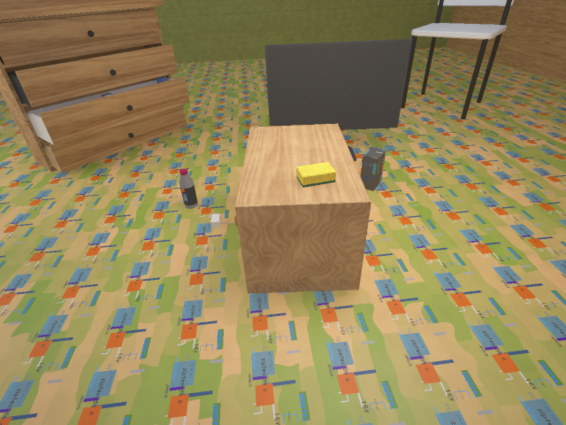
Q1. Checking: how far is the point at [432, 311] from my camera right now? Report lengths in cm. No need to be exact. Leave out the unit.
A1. 86

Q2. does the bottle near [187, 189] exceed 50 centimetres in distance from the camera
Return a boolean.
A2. True

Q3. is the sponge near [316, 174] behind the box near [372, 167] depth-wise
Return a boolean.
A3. False

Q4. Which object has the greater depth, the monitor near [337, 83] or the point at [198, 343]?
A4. monitor near [337, 83]

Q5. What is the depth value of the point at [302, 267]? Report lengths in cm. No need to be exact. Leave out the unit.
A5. 87

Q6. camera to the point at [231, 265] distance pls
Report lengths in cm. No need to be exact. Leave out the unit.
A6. 103

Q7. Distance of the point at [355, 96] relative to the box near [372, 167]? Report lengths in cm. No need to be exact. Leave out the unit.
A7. 39

